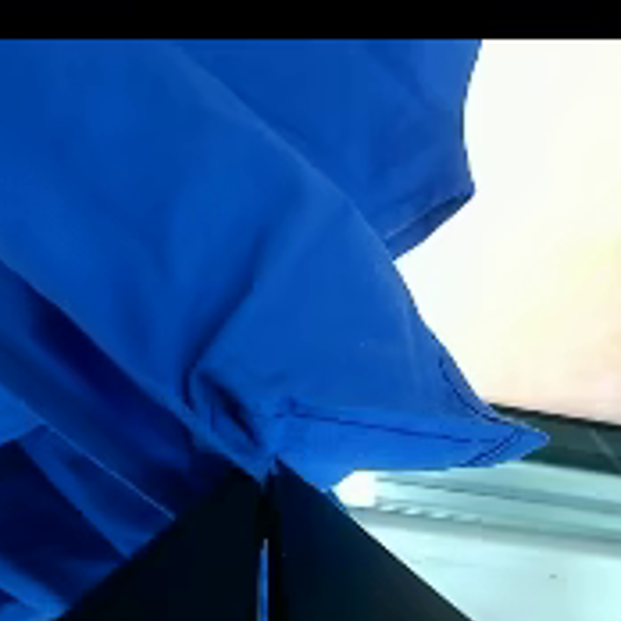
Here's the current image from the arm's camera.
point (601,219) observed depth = 37.2 cm.
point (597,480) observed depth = 42.5 cm.
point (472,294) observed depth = 37.9 cm.
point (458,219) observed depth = 36.4 cm.
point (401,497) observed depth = 41.7 cm.
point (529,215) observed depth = 36.8 cm.
